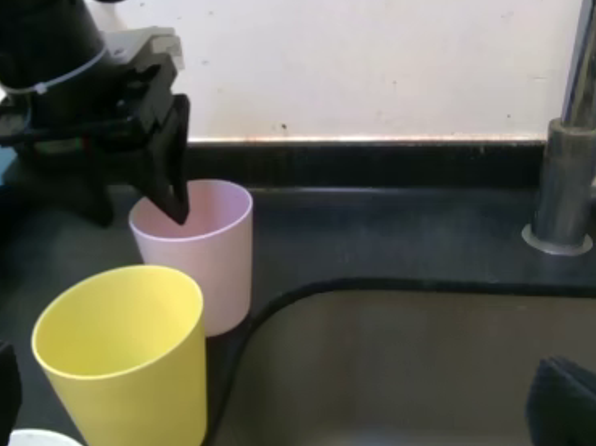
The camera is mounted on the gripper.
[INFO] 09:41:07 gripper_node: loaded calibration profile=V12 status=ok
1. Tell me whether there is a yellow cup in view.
Yes, a yellow cup is in view.
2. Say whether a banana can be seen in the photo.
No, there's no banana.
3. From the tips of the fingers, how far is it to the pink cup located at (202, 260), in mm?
205 millimeters
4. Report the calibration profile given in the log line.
The calibration profile is V12.
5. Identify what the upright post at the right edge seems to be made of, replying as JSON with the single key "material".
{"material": "metal"}
